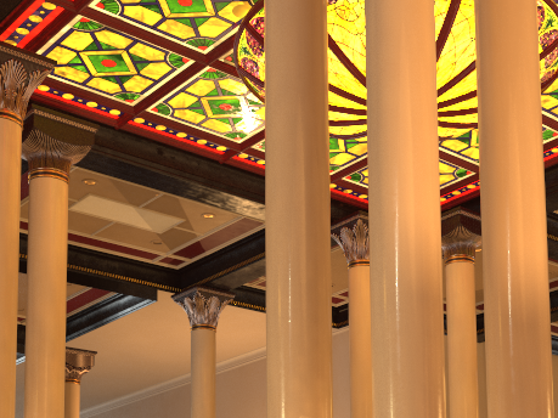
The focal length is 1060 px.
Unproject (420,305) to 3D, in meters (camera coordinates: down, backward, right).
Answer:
(0.43, -4.93, 0.65)

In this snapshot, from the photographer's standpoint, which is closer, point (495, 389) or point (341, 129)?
point (495, 389)

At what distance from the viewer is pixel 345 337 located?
60.0ft

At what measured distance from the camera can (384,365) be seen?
4.87 metres

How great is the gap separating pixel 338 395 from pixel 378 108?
521 inches

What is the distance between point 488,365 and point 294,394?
103 centimetres

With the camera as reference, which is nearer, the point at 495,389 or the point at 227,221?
the point at 495,389

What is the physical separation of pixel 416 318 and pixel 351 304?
25.6ft

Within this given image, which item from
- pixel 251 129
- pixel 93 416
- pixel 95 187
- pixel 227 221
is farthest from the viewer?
pixel 93 416

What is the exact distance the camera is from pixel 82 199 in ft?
43.7

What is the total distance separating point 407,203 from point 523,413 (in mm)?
1223

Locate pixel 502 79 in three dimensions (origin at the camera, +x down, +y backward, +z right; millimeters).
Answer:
(-687, -5938, 1187)

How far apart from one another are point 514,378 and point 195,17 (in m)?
5.33

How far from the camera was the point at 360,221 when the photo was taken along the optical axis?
502 inches

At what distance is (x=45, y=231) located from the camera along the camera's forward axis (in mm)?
10356

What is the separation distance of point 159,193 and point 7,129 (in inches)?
149

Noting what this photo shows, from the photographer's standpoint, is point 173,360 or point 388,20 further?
point 173,360

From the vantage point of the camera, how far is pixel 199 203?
13341 millimetres

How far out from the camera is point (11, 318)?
8.94 metres

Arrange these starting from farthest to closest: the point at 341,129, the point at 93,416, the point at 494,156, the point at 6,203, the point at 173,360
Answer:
the point at 93,416 → the point at 173,360 → the point at 341,129 → the point at 6,203 → the point at 494,156

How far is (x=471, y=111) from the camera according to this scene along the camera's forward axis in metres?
9.96

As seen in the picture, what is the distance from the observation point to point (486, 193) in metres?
5.79

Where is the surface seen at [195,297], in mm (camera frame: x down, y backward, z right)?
(1233, -15327, -1189)
